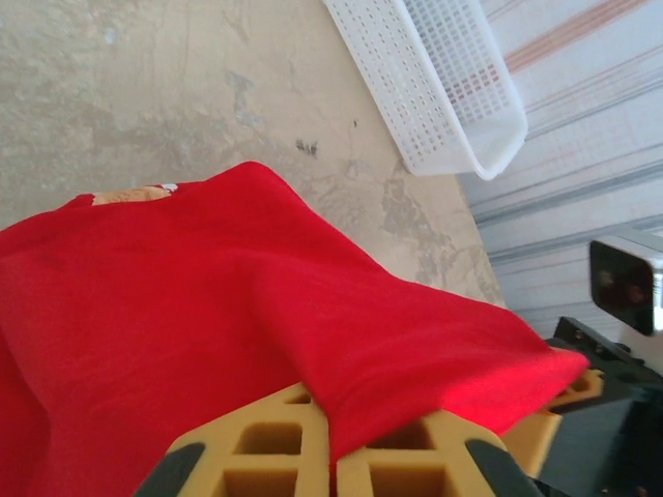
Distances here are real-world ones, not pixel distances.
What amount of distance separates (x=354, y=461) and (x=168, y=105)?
330 mm

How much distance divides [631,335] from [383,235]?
11.48 inches

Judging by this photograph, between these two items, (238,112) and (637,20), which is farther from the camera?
(637,20)

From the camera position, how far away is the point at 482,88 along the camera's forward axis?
641mm

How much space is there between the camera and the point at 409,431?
71mm

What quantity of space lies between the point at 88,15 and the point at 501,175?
0.614m

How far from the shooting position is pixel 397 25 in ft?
1.422

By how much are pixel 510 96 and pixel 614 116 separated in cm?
14.4

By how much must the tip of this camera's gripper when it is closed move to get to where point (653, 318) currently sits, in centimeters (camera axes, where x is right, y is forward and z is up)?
(15.0, 9.1, 0.1)

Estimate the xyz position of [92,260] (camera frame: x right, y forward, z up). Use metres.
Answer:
(-0.128, 0.219, -0.008)

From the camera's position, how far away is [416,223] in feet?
1.767

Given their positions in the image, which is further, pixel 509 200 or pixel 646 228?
pixel 509 200

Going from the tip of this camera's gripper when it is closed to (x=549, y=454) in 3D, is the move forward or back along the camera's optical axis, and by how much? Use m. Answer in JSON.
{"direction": "forward", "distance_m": 0.086}

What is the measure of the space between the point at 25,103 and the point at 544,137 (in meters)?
0.655

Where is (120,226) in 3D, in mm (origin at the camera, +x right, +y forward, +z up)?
(-120, 232, 11)

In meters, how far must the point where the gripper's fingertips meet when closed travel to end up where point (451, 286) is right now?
0.501

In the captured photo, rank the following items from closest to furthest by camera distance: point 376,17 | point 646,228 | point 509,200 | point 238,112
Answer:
point 238,112 < point 376,17 < point 646,228 < point 509,200

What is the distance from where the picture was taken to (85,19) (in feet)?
0.960

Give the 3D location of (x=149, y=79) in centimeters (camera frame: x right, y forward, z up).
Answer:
(-14.1, 31.8, 13.2)

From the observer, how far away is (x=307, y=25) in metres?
0.474

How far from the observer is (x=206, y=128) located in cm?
34.4

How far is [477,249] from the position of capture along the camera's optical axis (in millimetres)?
645

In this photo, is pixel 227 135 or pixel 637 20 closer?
pixel 227 135

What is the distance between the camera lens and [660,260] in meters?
0.177

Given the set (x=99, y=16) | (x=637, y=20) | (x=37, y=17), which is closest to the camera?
(x=37, y=17)

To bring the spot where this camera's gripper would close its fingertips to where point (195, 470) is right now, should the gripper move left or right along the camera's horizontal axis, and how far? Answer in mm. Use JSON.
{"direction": "left", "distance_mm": 20}

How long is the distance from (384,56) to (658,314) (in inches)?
15.52
